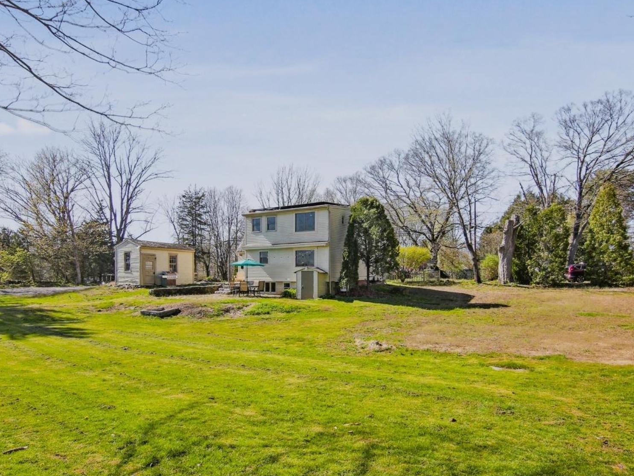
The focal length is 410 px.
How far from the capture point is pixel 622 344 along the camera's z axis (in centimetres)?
1023

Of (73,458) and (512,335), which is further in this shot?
(512,335)

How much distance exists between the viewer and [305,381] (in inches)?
273

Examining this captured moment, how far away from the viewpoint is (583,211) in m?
29.4

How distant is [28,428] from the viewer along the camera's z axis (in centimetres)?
448

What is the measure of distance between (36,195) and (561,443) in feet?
134

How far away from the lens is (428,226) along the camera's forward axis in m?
36.1

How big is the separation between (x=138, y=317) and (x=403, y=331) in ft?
35.9

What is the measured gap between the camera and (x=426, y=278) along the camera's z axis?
33.9m

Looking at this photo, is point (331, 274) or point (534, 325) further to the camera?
point (331, 274)

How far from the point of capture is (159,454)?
3935 mm

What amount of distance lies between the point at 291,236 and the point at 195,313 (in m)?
9.51

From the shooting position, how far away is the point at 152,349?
9.90 meters

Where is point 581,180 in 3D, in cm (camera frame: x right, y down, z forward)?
(1933, -419, 2944)

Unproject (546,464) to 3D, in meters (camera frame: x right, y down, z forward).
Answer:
(2.22, 2.19, 3.85)

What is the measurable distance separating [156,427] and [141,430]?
0.16 metres

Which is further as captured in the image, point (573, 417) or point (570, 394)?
point (570, 394)

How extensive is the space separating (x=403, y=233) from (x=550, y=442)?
40009mm

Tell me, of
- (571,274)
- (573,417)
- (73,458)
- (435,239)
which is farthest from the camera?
(435,239)

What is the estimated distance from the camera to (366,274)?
2535 centimetres

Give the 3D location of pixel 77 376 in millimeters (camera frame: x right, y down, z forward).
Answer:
(-4066, 2352, 6942)

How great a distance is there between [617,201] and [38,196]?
44.2 m

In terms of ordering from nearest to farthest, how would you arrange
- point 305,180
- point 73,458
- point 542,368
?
point 73,458 < point 542,368 < point 305,180
